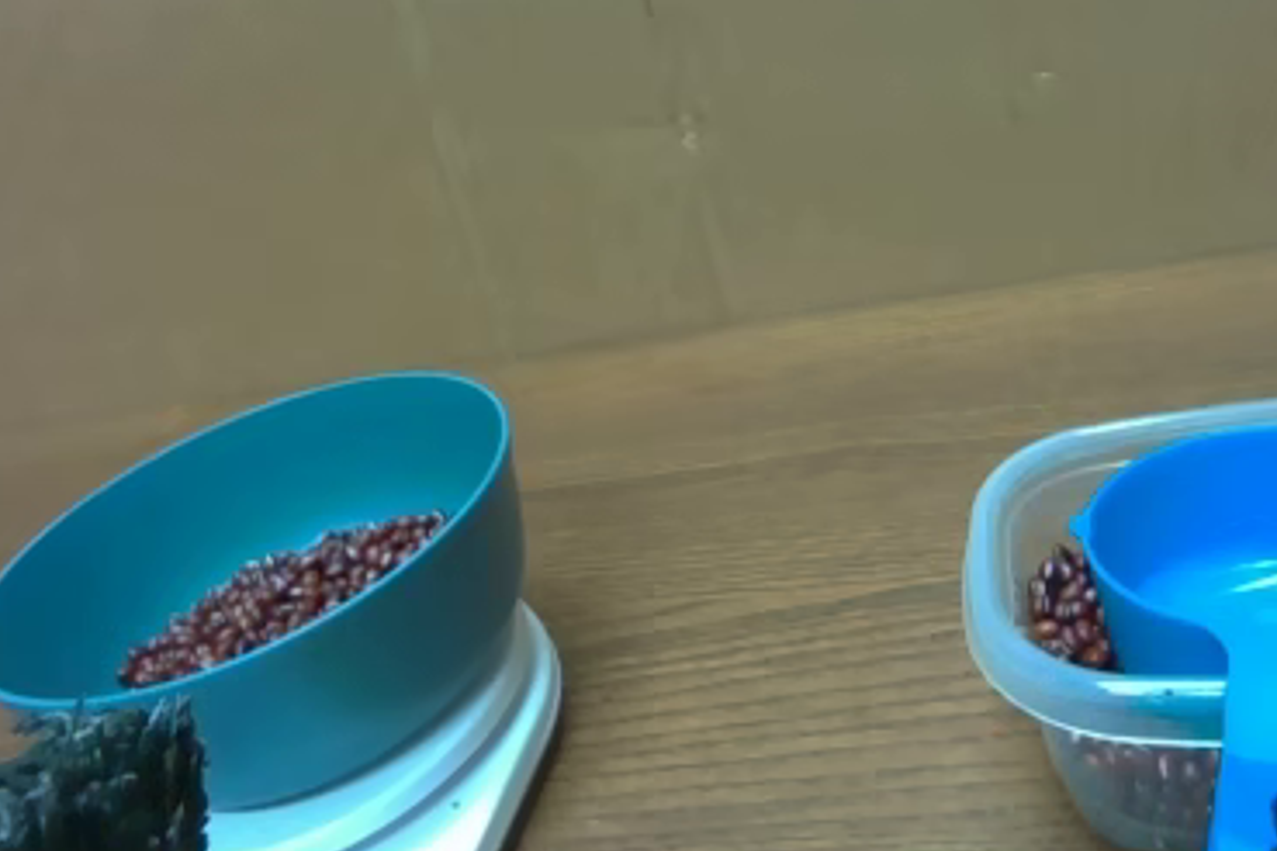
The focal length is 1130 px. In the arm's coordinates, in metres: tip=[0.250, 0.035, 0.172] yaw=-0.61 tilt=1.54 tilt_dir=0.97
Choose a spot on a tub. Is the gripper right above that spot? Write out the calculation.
Tub: at (1119, 790)
Spot straight below the gripper: below the picture
Error right in the picture ≈ 0.053 m
Error up in the picture ≈ 0.124 m
Picture right, in the arm's axes = (cos(yaw), sin(yaw)) = (cos(-0.61), sin(-0.61)) = (0.820, -0.573)
Picture up, in the arm's axes = (-sin(yaw), cos(yaw)) = (0.573, 0.820)
Move = error right × picture right + error up × picture up = 0.053 × (0.820, -0.573) + 0.124 × (0.573, 0.820) = (0.115, 0.071) m
Goal = tip + move = (0.250, 0.035) + (0.115, 0.071) = (0.365, 0.106) m
Length of the move = √(0.115² + 0.071²) = 0.135 m
Lined up (within 0.02 m)? 0.135 ≥ 0.02, so no
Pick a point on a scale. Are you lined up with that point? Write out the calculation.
Scale: at (406, 814)
Spot straight below the gripper: below the picture
Error right in the picture ≈ -0.139 m
Error up in the picture ≈ 0.157 m
Picture right, in the arm's axes = (cos(yaw), sin(yaw)) = (cos(-0.61), sin(-0.61)) = (0.820, -0.573)
Picture up, in the arm's axes = (-sin(yaw), cos(yaw)) = (0.573, 0.820)
Move = error right × picture right + error up × picture up = -0.139 × (0.820, -0.573) + 0.157 × (0.573, 0.820) = (-0.024, 0.208) m
Goal = tip + move = (0.250, 0.035) + (-0.024, 0.208) = (0.226, 0.243) m
Length of the move = √((-0.024)² + 0.208²) = 0.209 m
Lined up (within 0.02 m)? 0.209 ≥ 0.02, so no
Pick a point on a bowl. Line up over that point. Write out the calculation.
Bowl: at (268, 589)
Spot straight below the gripper: below the picture
Error right in the picture ≈ -0.206 m
Error up in the picture ≈ 0.243 m
Picture right, in the arm's axes = (cos(yaw), sin(yaw)) = (cos(-0.61), sin(-0.61)) = (0.820, -0.573)
Picture up, in the arm's axes = (-sin(yaw), cos(yaw)) = (0.573, 0.820)
Move = error right × picture right + error up × picture up = -0.206 × (0.820, -0.573) + 0.243 × (0.573, 0.820) = (-0.030, 0.317) m
Goal = tip + move = (0.250, 0.035) + (-0.030, 0.317) = (0.220, 0.352) m
Length of the move = √((-0.030)² + 0.317²) = 0.318 m
Lined up already (within 0.02 m)? 0.318 ≥ 0.02, so no
